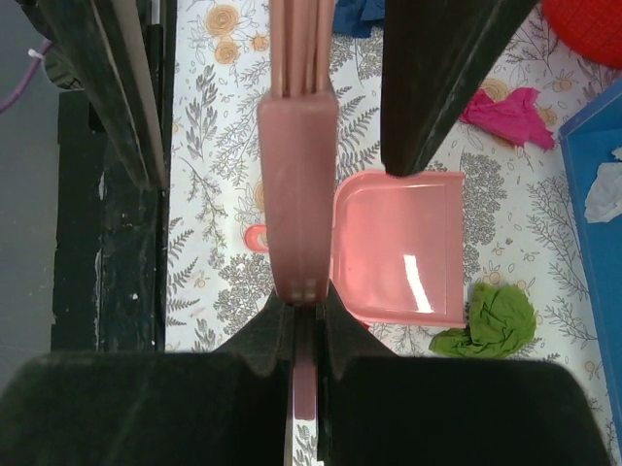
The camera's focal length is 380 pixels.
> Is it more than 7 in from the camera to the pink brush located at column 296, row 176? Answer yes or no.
no
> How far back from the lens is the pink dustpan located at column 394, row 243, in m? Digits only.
0.368
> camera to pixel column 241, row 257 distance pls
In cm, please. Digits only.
38.9
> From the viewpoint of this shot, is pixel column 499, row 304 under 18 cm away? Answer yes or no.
no
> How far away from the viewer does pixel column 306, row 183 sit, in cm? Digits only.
7.5
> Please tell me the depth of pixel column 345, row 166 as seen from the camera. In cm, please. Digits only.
38.6
